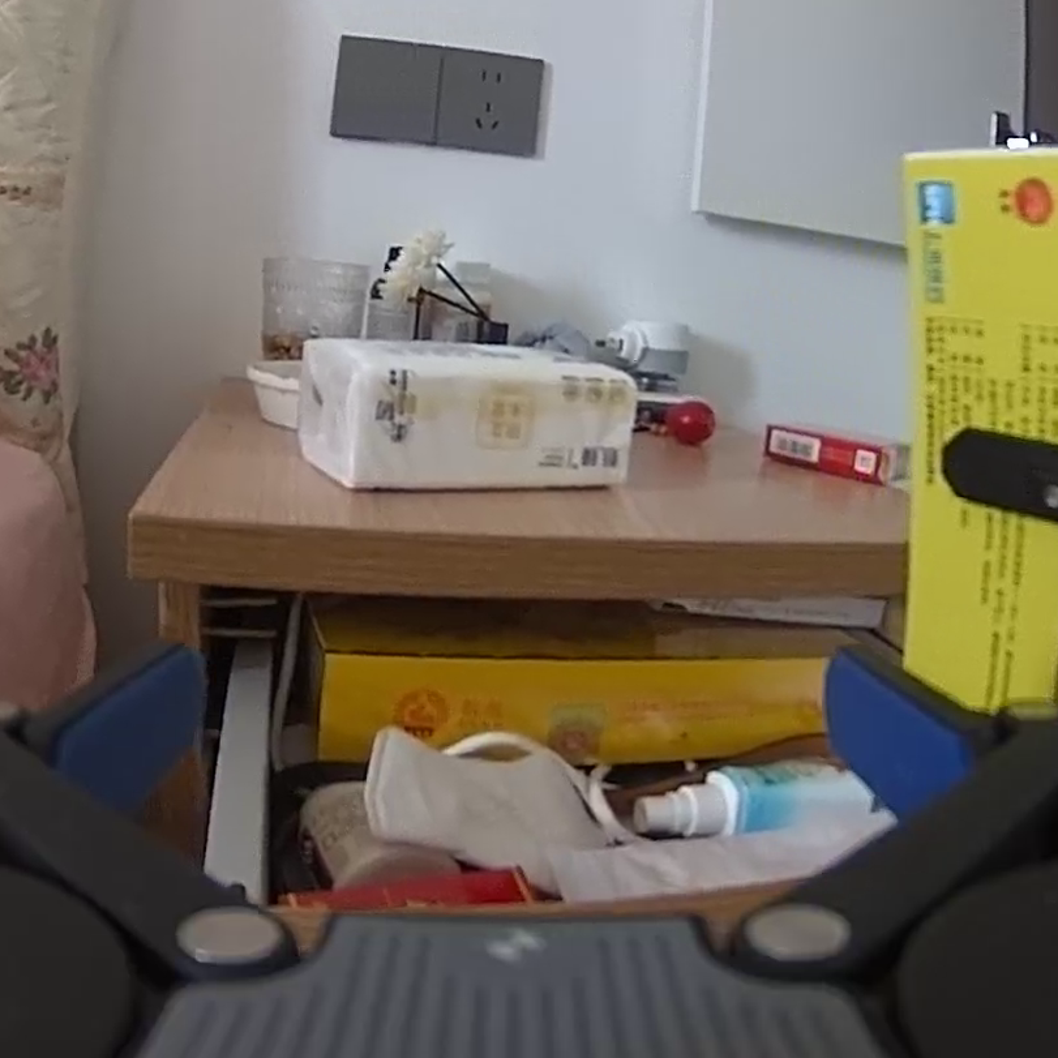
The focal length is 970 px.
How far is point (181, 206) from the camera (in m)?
0.726
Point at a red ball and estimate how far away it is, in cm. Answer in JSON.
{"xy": [693, 420], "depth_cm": 62.3}
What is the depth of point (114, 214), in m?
0.715
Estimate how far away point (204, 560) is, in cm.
33.1
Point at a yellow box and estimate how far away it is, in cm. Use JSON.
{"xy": [1019, 243], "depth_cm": 21.0}
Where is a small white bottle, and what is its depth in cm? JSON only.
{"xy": [793, 791], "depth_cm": 38.5}
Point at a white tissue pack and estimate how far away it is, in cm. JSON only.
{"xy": [388, 414], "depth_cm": 39.1}
